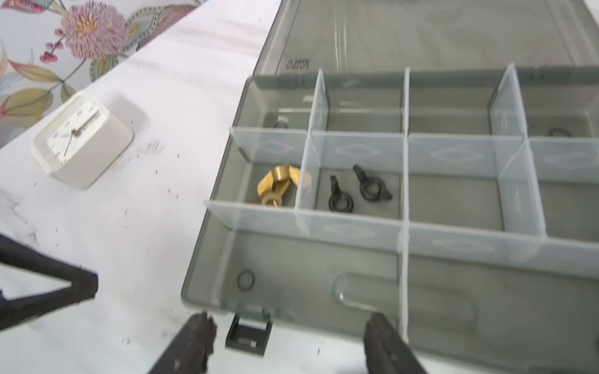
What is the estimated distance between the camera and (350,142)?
25.3 cm

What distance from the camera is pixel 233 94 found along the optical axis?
1.203 feet

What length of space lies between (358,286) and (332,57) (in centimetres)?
22.3

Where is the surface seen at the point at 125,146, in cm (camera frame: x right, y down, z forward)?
(-20.6, -4.5, 36.5)

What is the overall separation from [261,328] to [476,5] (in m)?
0.368

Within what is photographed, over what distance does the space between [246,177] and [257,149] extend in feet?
0.104

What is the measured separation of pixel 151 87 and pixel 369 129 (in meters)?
0.287

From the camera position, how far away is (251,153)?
0.303 meters

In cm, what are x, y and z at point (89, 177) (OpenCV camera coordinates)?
(-23.6, -1.1, 34.8)

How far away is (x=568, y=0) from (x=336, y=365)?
14.65 inches

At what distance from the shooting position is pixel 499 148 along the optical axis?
227 mm

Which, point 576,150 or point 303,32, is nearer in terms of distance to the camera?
point 576,150

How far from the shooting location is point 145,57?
1.418 ft

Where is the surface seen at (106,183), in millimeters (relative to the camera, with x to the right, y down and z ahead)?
(-219, -5, 352)

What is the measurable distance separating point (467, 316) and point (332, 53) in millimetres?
262

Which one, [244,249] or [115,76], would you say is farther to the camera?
[115,76]

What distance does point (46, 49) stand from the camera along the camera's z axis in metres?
0.424

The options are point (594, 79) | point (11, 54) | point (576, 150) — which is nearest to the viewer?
point (576, 150)

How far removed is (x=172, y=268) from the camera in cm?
29.4

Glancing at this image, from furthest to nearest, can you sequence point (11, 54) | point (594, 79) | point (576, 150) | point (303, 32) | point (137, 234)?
point (11, 54) > point (303, 32) > point (137, 234) > point (594, 79) > point (576, 150)

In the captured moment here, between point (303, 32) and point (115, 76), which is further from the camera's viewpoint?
point (115, 76)

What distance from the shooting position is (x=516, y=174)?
0.740 feet

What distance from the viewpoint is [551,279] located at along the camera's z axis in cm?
23.3
